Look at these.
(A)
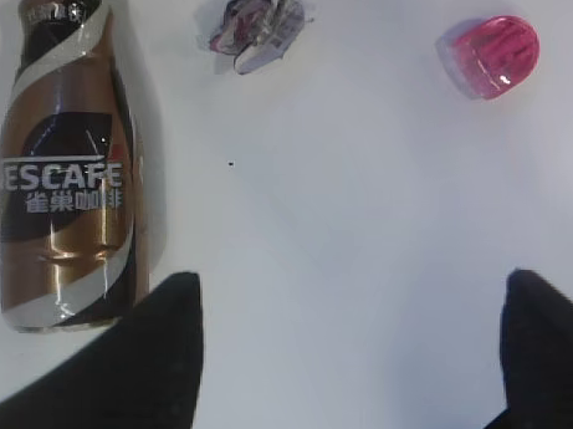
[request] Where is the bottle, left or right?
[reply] left
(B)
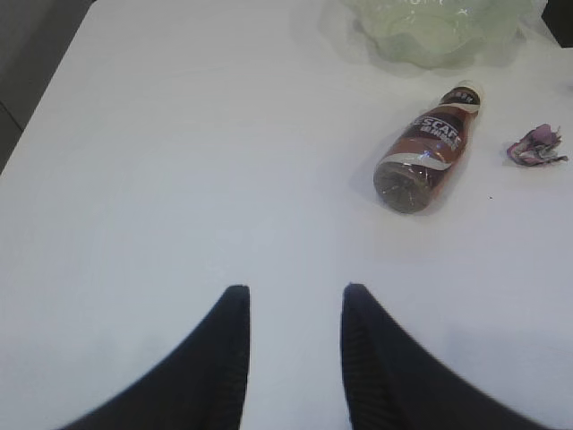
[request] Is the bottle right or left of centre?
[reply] right
